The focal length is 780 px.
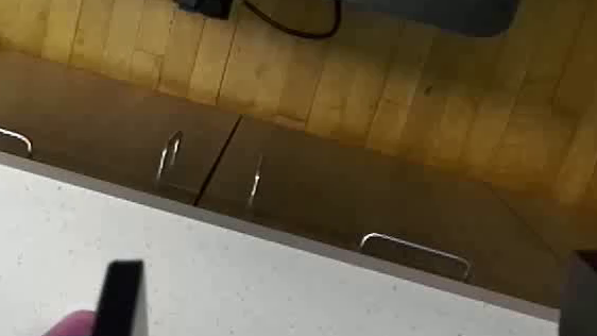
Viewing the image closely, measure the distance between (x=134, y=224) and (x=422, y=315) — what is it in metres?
0.242

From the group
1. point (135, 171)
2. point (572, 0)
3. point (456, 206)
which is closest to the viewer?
point (135, 171)

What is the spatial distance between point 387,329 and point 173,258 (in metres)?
0.182

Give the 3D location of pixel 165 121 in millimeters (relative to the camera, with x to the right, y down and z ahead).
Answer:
(-201, -69, 1156)

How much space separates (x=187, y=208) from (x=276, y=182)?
33.9 centimetres

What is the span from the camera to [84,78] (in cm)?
138.9

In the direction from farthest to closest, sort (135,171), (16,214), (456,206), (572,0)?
(572,0) > (456,206) > (135,171) > (16,214)

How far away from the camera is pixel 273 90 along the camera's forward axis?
1.543 metres

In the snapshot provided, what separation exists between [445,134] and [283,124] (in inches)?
12.36

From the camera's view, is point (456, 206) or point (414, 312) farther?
point (456, 206)

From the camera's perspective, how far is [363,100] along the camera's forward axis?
1546 millimetres

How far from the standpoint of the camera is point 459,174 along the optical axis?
1.514 meters

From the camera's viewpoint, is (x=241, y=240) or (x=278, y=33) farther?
(x=278, y=33)

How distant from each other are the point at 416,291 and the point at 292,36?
96.5cm

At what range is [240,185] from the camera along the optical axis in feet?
2.938

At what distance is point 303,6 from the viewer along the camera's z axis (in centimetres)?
151.5

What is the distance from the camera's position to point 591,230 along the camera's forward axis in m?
1.357

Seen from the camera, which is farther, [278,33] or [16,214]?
[278,33]

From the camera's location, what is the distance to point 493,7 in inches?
21.81

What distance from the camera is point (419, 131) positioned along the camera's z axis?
5.109 ft

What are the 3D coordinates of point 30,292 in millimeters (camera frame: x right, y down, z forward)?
(-226, 105, 631)

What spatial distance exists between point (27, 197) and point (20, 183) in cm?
1.2

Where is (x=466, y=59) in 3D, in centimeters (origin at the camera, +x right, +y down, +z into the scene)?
(31.2, -20.3, 152.9)
